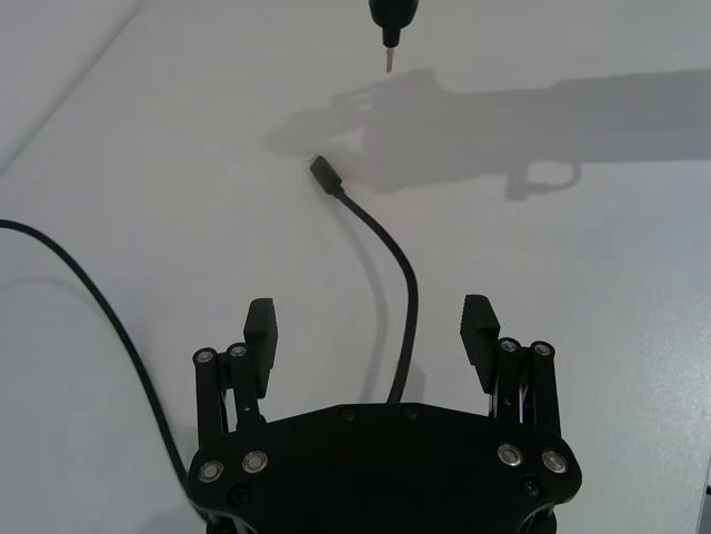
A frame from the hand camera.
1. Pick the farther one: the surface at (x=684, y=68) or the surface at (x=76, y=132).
The surface at (x=76, y=132)
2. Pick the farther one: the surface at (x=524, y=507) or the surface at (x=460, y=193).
The surface at (x=460, y=193)
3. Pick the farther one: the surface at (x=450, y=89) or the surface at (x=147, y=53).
The surface at (x=147, y=53)
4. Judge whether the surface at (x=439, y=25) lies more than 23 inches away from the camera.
No
